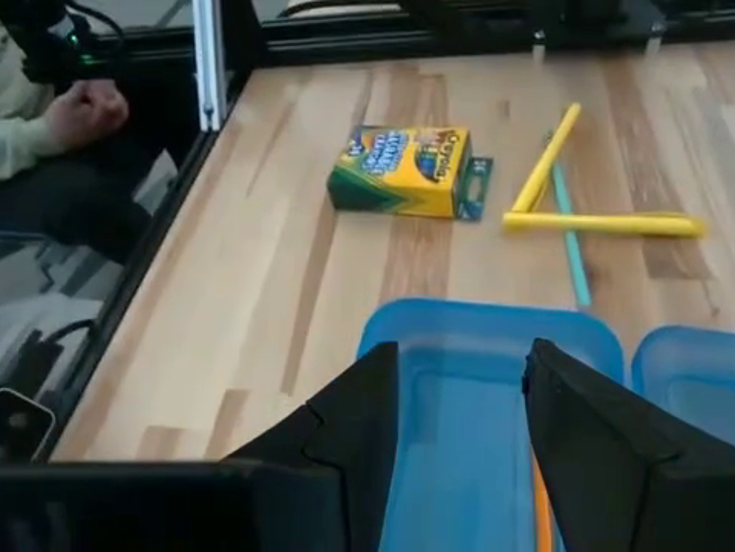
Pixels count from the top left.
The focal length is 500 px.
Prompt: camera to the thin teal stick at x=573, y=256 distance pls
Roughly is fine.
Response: 324 mm

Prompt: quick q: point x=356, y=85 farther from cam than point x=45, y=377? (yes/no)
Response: yes

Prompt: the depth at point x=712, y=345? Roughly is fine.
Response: 247 mm

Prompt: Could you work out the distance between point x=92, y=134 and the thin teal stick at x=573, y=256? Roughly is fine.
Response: 565 mm

